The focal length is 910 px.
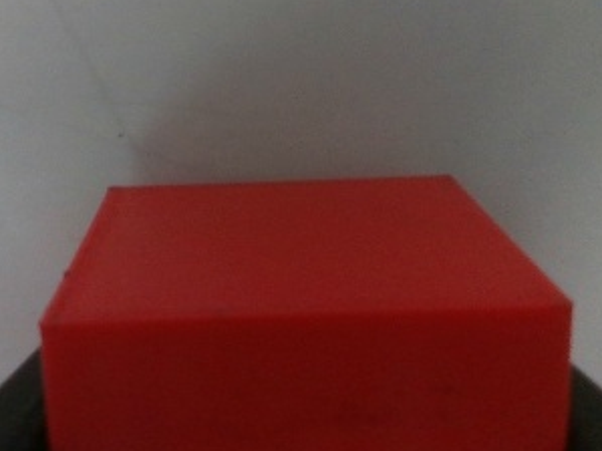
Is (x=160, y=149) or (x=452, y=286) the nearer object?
(x=452, y=286)

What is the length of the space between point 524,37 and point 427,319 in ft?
0.21

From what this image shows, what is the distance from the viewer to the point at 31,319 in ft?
0.47

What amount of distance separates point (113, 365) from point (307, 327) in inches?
0.78

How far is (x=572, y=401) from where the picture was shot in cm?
10.1

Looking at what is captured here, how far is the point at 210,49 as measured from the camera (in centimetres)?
13.5

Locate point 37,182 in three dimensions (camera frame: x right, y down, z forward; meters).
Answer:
(-0.040, -0.007, 0.136)

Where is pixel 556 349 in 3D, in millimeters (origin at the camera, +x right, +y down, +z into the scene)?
(26, 13, 97)

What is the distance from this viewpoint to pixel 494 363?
0.314 feet

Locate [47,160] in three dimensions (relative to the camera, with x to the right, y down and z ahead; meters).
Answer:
(-0.038, -0.010, 0.136)

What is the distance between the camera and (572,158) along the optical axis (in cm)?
14.6

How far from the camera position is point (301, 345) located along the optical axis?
0.09m

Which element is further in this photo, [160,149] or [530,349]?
[160,149]

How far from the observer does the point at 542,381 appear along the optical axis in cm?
9.7

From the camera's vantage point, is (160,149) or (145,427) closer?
(145,427)

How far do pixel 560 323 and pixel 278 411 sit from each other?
0.03 m

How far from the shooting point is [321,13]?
0.14 m

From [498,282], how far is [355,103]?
1.84 inches

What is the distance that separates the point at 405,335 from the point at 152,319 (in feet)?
0.08

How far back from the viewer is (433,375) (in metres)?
0.10

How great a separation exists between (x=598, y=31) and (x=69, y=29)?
0.08 meters
